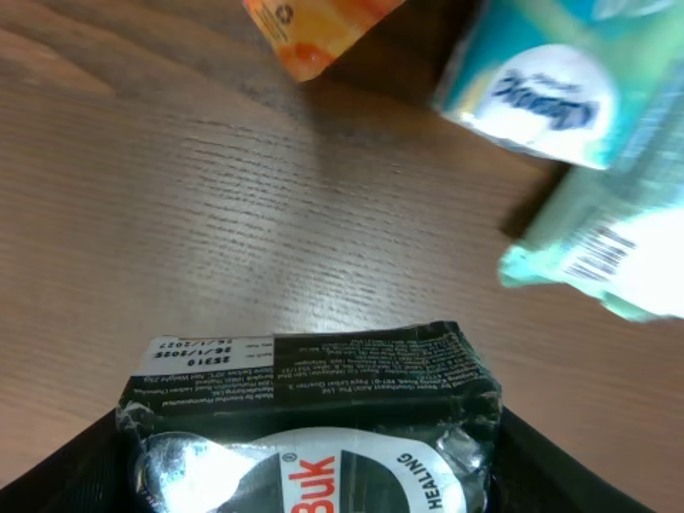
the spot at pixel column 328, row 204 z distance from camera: 180 millimeters
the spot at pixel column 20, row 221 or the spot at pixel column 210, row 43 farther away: The spot at pixel column 20, row 221
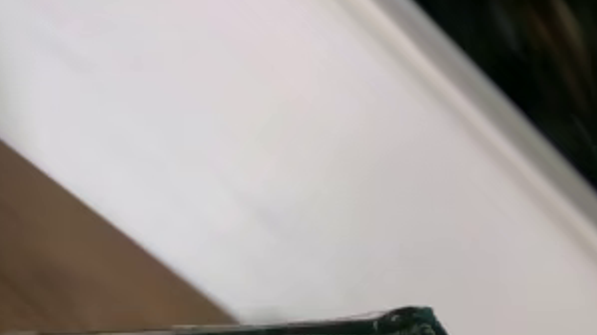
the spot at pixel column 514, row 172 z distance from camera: 589 millimeters
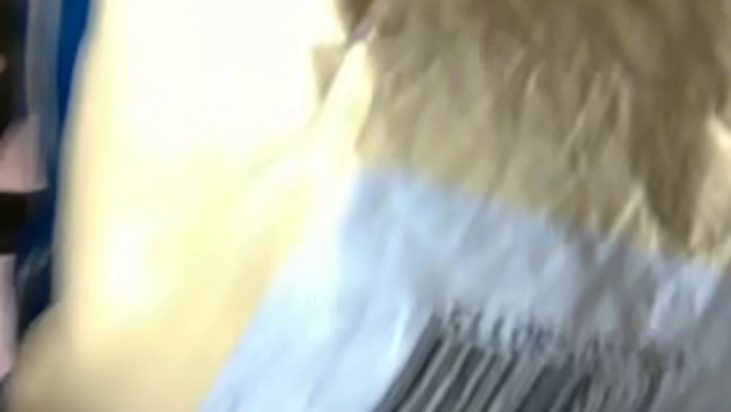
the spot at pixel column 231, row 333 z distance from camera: 61 millimeters
